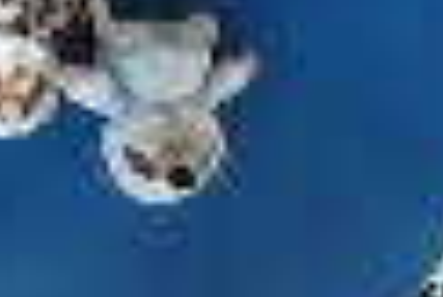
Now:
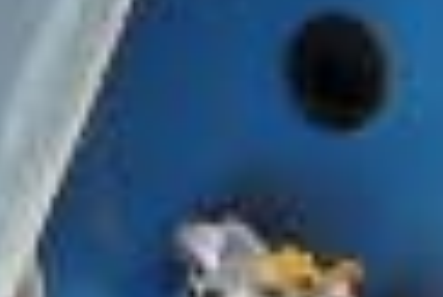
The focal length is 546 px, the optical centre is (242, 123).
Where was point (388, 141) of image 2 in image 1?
out of view
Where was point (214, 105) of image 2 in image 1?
out of view
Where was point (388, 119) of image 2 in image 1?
out of view
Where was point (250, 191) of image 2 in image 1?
out of view
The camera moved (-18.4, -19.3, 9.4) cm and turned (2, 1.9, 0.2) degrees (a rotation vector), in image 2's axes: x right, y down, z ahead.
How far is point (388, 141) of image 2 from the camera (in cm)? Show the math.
Match in image 1: out of view, so can't triangulate
Depth by eye ≈ 35.0 cm
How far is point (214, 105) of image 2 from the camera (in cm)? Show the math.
Match in image 1: out of view, so can't triangulate
Depth by eye ≈ 29.9 cm
